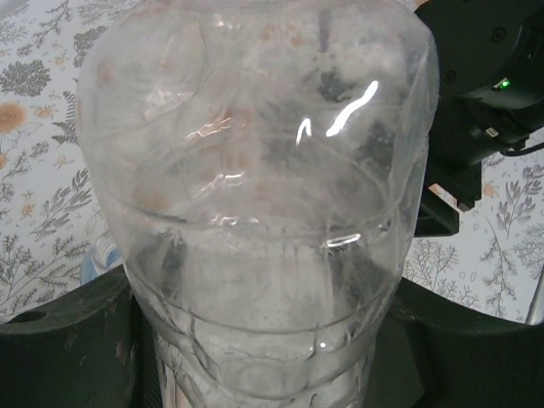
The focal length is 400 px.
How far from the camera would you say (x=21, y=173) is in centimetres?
40.7

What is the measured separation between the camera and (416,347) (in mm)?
65

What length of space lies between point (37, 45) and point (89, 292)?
0.515 meters

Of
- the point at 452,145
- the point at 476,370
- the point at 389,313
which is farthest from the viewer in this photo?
the point at 452,145

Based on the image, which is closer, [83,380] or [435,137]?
[83,380]

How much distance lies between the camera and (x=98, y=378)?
0.073 m

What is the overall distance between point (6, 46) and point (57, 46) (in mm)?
63

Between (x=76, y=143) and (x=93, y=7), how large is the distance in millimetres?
220

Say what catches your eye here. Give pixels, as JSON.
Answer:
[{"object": "clear bottle", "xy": [256, 201]}]

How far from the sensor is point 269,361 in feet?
0.212

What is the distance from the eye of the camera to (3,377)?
0.051m

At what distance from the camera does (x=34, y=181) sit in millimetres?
405

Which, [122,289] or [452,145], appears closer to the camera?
[122,289]

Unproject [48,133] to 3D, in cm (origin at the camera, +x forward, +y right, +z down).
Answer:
(43.0, -24.9, -7.8)

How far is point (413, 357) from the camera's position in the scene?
0.217ft

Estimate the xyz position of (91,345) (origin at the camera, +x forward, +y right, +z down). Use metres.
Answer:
(0.069, -0.032, 0.025)

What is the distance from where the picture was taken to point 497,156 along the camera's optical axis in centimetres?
48.2

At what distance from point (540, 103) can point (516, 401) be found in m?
0.241
